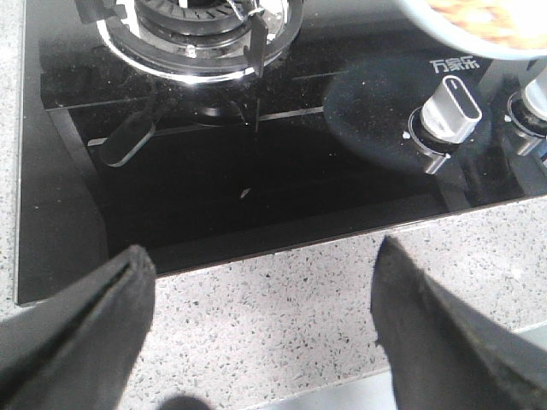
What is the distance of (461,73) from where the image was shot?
379 millimetres

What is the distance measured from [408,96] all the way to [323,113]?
78mm

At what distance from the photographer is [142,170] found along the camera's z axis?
29.9cm

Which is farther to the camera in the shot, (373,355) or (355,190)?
(355,190)

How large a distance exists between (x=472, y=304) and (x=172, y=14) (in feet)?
1.000

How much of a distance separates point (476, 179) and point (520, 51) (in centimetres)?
9.4

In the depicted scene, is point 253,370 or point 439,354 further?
point 253,370

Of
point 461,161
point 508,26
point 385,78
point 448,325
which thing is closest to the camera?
point 448,325

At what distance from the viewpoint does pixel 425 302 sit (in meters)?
0.088

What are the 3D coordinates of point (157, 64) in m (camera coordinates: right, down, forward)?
(-0.094, -0.098, 0.340)

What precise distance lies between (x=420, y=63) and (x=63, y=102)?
30.2 centimetres

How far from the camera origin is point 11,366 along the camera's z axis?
60 millimetres

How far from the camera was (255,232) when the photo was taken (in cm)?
28.2

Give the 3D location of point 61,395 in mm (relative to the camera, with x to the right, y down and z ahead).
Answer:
(-35, 35, 70)

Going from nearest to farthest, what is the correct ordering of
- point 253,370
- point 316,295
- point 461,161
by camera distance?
point 253,370, point 316,295, point 461,161

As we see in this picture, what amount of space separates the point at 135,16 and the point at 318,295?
27.1 centimetres

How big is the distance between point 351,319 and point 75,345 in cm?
21.3

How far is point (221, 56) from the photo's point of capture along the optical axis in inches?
13.72

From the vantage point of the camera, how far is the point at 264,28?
0.980 feet

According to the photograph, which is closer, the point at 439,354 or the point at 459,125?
the point at 439,354

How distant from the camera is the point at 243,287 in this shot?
0.870ft

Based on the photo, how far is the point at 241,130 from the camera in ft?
1.068

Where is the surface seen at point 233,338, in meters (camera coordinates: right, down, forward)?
(-0.024, 0.091, 0.249)
